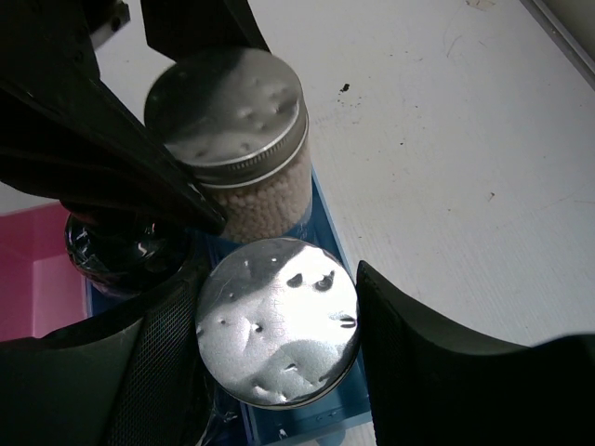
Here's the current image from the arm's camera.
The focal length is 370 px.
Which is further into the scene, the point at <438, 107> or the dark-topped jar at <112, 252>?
The point at <438, 107>
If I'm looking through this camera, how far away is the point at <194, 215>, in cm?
13 centimeters
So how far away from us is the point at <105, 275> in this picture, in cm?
17 centimeters
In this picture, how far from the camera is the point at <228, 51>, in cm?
14 centimeters
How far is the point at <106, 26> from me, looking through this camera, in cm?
15 centimeters
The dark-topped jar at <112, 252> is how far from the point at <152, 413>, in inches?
4 inches
